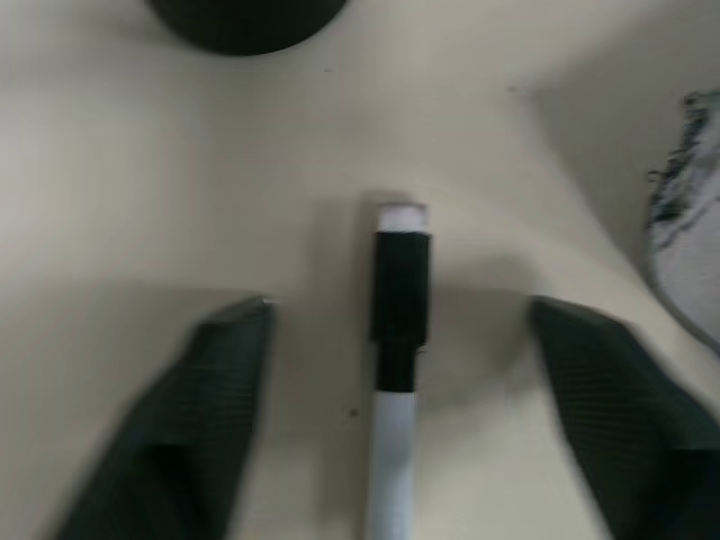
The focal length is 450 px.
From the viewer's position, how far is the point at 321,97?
0.355ft

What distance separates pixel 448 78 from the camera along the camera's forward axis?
109 millimetres

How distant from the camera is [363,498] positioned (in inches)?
3.86

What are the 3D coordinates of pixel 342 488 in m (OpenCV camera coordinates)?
(-0.004, 0.048, 0.098)

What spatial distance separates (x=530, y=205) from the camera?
105mm

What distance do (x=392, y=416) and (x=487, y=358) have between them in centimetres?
2.6

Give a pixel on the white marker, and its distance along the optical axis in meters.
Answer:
(396, 339), 0.095 meters

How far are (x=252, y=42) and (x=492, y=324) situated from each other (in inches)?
3.46

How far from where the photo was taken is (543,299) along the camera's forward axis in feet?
0.315

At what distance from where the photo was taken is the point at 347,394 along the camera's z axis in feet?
0.330

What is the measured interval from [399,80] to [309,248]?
47mm

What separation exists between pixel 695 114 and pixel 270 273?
97mm

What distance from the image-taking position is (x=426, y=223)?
105mm

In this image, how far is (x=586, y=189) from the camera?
0.105 meters

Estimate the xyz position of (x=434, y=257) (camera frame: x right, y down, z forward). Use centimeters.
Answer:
(1.7, -0.4, 10.5)
